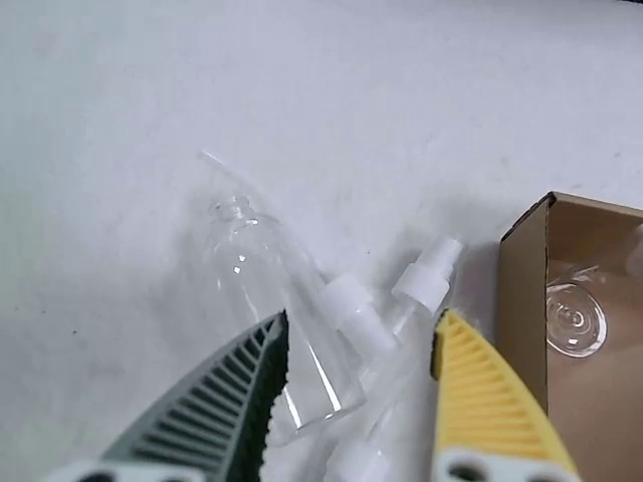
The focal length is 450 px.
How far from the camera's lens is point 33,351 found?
0.655ft

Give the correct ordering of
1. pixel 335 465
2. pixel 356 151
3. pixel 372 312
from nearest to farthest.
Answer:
pixel 335 465 → pixel 372 312 → pixel 356 151

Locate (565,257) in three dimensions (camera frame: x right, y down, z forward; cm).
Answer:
(12.6, 0.8, 23.7)

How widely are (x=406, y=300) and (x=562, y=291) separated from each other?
3.27 inches

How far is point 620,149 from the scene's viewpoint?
290 millimetres

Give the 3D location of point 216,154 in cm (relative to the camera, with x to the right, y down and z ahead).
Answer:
(-6.0, -4.9, 25.4)

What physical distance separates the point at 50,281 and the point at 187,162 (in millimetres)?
90

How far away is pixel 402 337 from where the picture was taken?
22.3 cm

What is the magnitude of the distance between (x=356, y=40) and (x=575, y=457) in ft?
0.881

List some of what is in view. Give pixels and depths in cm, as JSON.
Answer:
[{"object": "topless bottle", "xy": [264, 280], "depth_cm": 22.6}]

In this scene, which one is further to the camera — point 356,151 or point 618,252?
point 356,151

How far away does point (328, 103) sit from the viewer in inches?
10.98

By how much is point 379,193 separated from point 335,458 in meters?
0.138

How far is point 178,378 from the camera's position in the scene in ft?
0.663

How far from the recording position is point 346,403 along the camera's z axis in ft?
0.677

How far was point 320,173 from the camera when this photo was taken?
257 mm

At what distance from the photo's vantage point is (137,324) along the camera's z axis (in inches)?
8.26

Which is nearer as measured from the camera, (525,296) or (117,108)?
(525,296)
